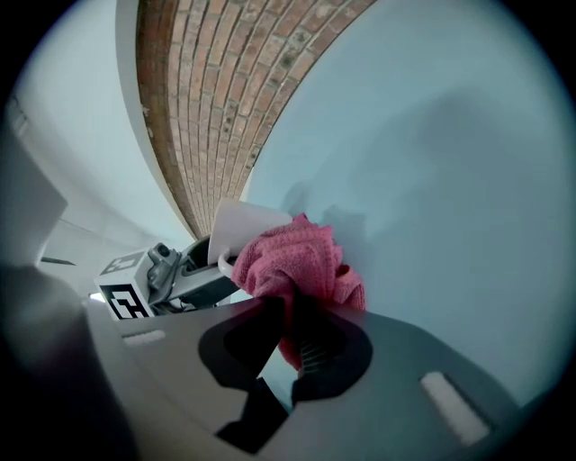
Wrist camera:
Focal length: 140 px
The estimated depth of the point at x=201, y=273 from the camera is twelve centimetres.
As far as I can tell, the point at x=253, y=115 is forty-eight centimetres from the camera.
The distance between the lens and the point at x=301, y=145 is twenty-one centimetres.
Relative to the camera, the point at x=384, y=176 sits at a depth of eight centimetres.
Relative to the camera, the point at x=197, y=229 is deeper than the point at x=206, y=239 by two hundred twenty-one centimetres.
